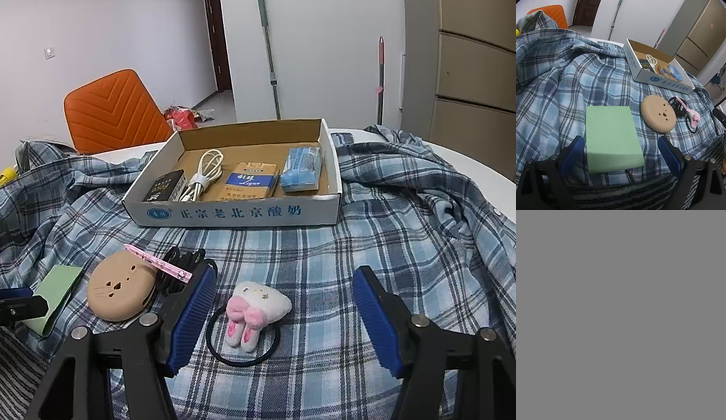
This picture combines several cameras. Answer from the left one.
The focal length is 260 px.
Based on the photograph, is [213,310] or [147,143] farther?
[147,143]

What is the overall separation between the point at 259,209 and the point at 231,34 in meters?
1.298

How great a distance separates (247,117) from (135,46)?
173.2 centimetres

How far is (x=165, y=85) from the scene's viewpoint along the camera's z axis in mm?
2627

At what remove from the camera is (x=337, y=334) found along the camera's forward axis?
16.3 centimetres

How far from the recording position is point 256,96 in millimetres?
1339

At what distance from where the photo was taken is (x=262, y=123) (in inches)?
14.81

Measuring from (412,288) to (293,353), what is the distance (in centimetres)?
11.1

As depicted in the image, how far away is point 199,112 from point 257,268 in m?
3.070

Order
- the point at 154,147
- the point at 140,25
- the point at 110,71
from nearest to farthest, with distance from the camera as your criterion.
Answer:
the point at 154,147
the point at 110,71
the point at 140,25

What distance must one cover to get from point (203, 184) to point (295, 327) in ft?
0.683

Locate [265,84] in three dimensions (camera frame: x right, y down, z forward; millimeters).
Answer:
(29, -683, 1282)

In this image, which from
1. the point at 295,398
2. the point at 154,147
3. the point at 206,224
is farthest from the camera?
the point at 154,147

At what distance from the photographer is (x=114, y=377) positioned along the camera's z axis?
0.146m

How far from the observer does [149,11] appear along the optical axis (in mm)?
1993

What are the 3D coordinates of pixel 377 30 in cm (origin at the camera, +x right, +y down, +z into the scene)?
(58.0, -90.3, 94.1)

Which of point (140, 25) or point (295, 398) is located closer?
point (295, 398)

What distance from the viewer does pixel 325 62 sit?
112.9 cm

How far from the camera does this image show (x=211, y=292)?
0.111 metres

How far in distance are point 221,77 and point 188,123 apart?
1.869m

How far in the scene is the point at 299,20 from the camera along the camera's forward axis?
101.7 cm

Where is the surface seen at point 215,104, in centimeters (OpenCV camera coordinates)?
(-62.9, -149.3, 339.4)

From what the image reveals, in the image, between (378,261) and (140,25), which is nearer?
(378,261)
